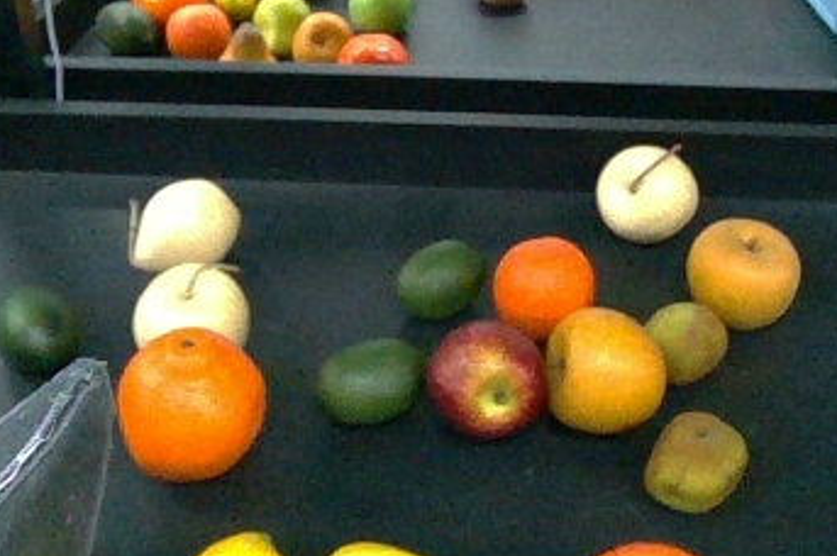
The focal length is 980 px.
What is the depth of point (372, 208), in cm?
90.8
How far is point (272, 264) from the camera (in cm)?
83.8
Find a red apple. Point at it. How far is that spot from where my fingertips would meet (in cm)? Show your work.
Where the fingertips would meet: at (496, 402), depth: about 10.0 cm
Red apple: at (486, 391), depth: about 63.0 cm
Ahead = object depth - fingertip depth = 63.0 - 10.0 = 53.0 cm
Right of the fingertips: about 3.5 cm
Down from the fingertips: about 11.2 cm
Distance = sqrt(ahead^2 + right^2 + down^2) = sqrt(53.0^2 + 3.5^2 + 11.2^2) = 54.3 cm
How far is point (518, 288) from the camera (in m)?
0.722
